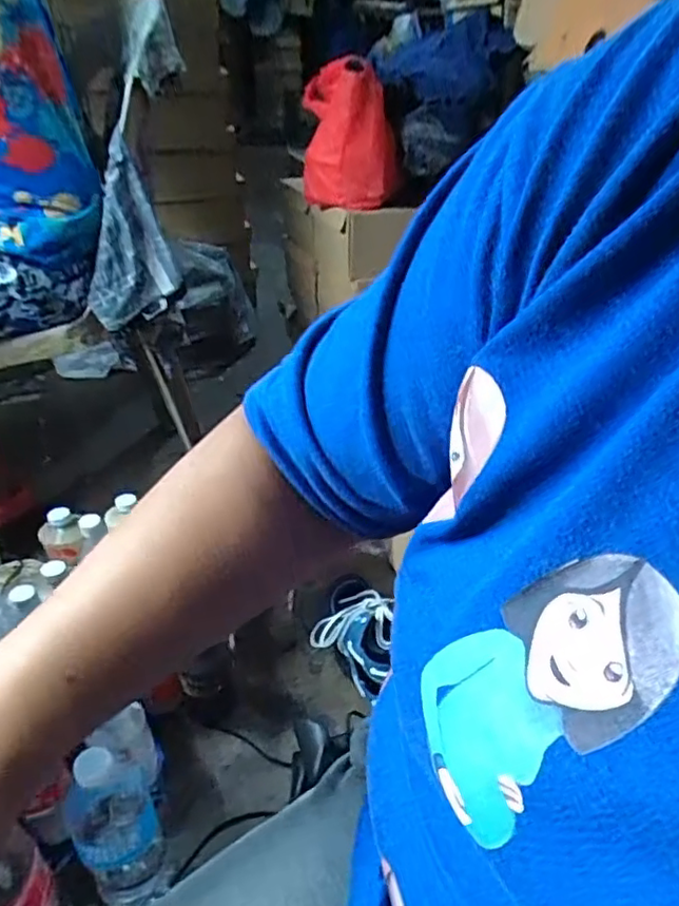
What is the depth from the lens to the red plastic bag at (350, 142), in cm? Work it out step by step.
Edges: (350, 56), (351, 210)
Real size across the view ≈ 24.5 cm
Size in the image = √((351 - 350)² + (210 - 56)²) = 154 px
Focal length ≈ 640 px
Depth = focal length × real size / size in the image = 640 × 24.5 / 154 = 101.8 cm
